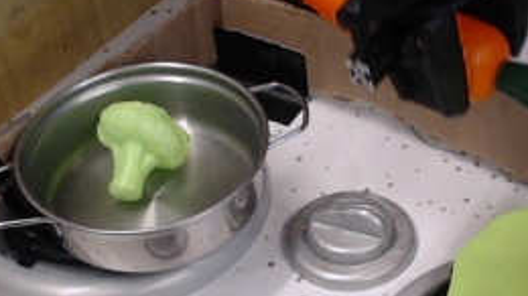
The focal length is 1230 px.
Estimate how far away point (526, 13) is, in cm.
44.9
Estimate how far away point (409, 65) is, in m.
0.44
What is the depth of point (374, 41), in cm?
40.6
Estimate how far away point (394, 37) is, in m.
0.41
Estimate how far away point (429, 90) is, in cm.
44.0
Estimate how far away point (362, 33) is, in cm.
39.5
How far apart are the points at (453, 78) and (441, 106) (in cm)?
1.2
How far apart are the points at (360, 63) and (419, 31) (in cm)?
2.2
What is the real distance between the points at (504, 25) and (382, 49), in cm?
7.0
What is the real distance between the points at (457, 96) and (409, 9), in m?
0.04
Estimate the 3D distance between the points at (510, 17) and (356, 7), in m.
0.08
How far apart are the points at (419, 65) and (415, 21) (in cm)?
1.9
